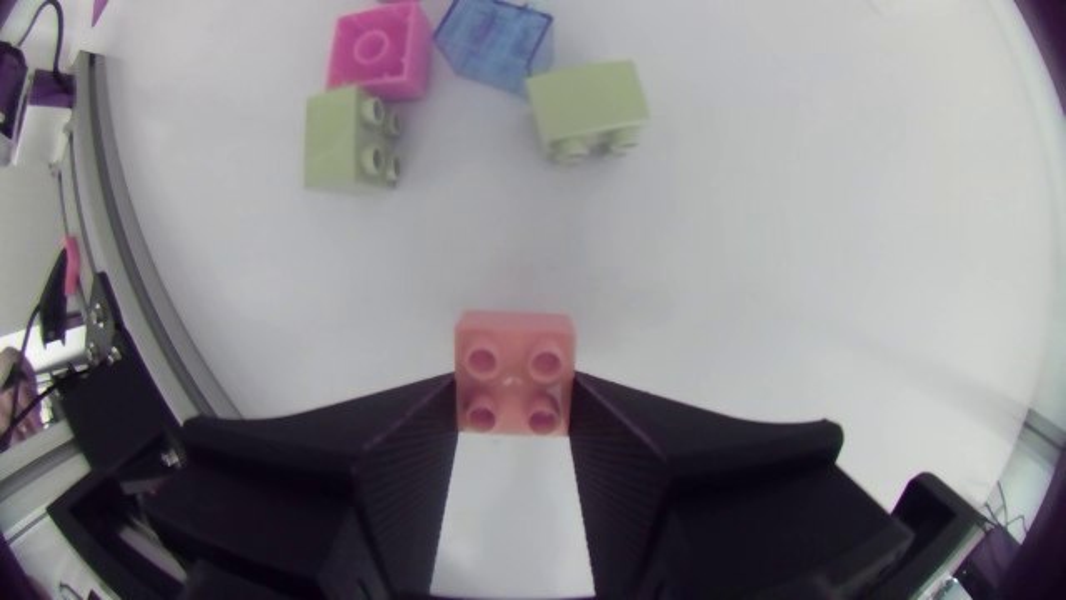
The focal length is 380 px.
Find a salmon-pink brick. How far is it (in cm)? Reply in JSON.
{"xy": [518, 370], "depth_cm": 9.3}
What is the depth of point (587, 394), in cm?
8.0
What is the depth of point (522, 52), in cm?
9.3
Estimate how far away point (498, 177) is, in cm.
12.7
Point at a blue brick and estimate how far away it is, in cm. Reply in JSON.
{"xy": [497, 34], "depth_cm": 9.3}
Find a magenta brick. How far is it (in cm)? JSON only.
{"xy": [382, 47], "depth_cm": 10.8}
